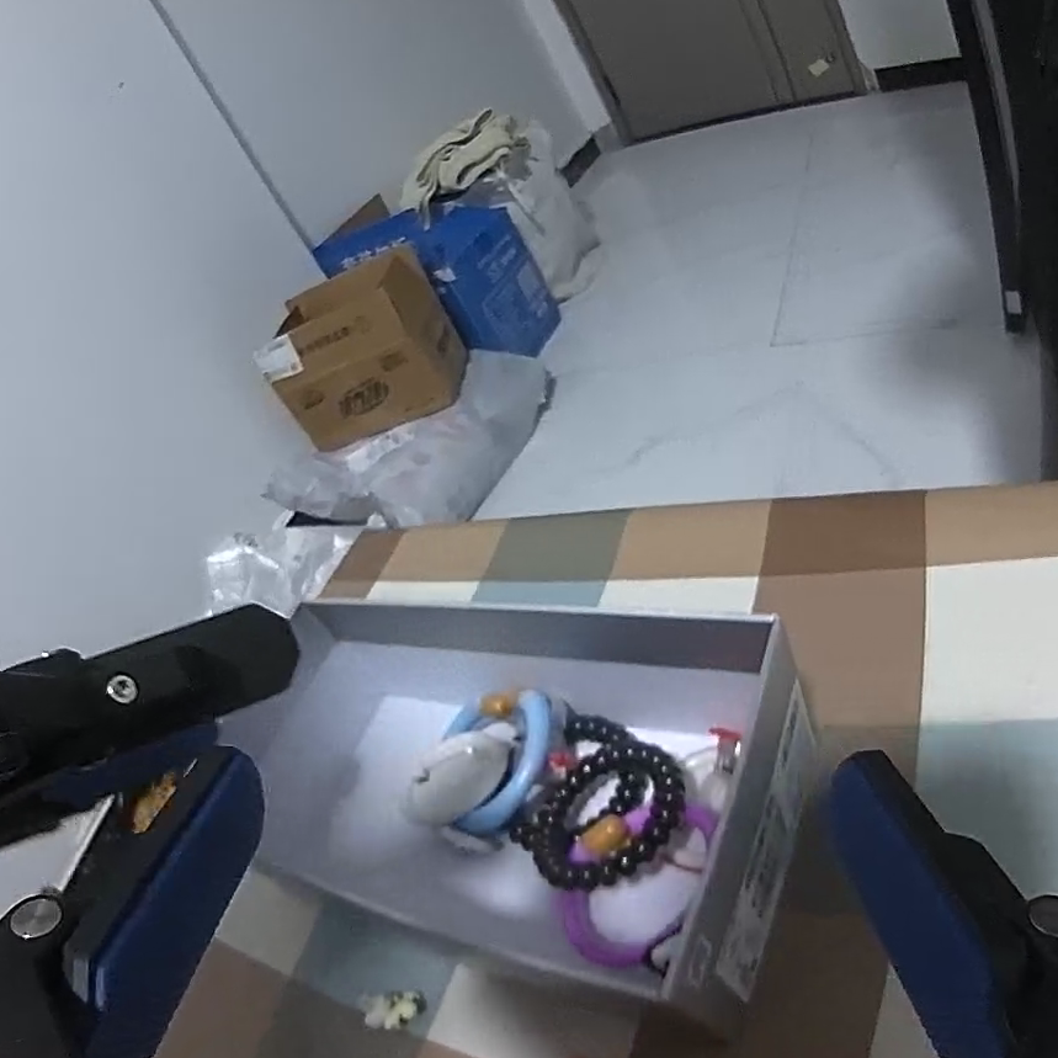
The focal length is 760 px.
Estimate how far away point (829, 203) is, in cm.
140.2
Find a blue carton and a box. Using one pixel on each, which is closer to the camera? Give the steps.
Blue carton: pixel (483, 275), depth ≈ 126.0 cm
Box: pixel (367, 352), depth ≈ 107.3 cm
Compare the depths: 107.3 < 126.0
Closer: box
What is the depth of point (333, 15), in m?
1.283
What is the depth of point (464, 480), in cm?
109.4
